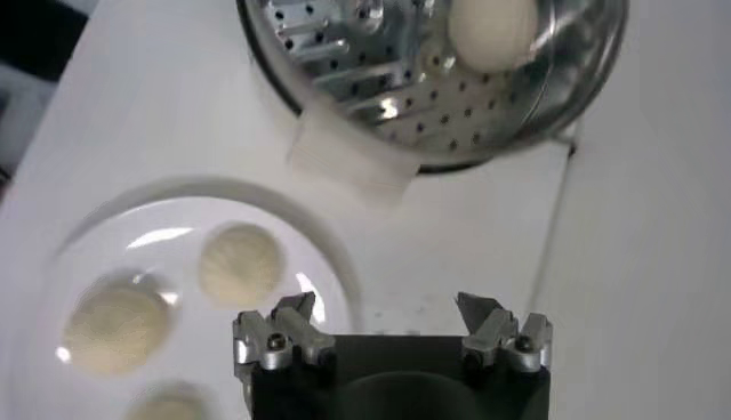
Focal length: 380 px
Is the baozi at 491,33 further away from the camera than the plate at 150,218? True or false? False.
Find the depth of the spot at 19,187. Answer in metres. 0.361 metres.
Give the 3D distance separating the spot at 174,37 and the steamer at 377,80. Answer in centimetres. 24.9 centimetres.
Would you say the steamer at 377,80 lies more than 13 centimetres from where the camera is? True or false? True.
